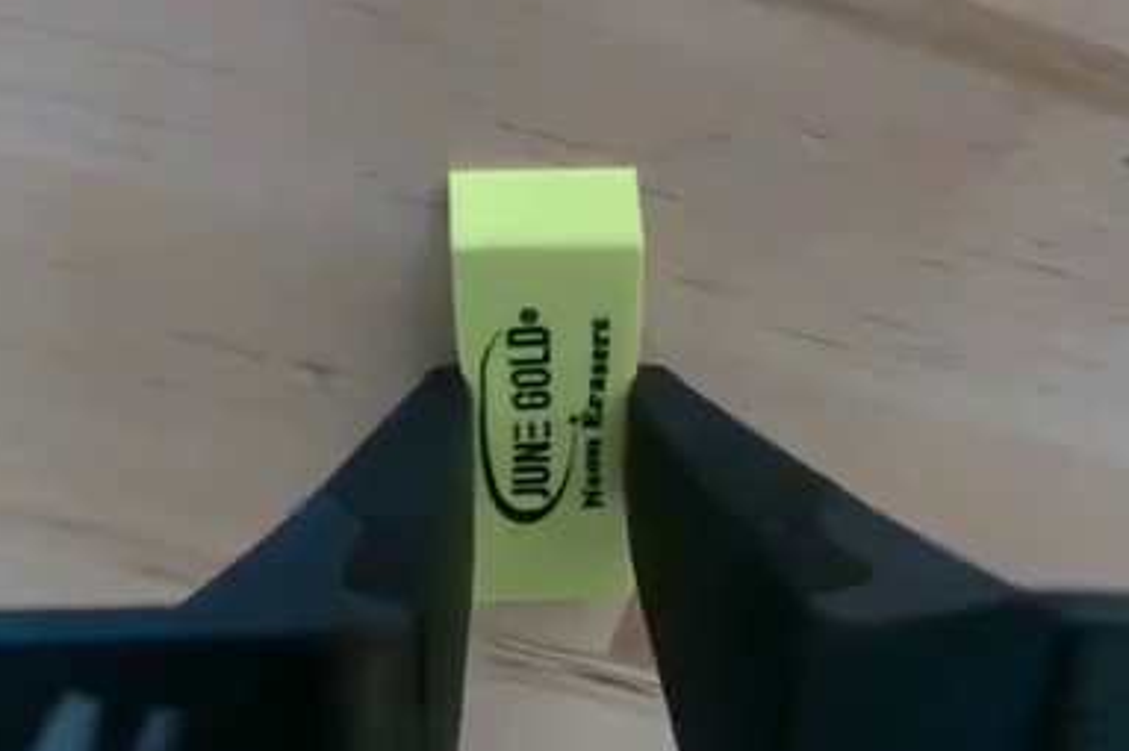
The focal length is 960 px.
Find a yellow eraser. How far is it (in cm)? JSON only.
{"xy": [543, 378], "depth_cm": 9.3}
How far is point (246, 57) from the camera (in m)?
0.092
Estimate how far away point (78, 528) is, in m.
0.109
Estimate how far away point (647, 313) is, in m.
0.101
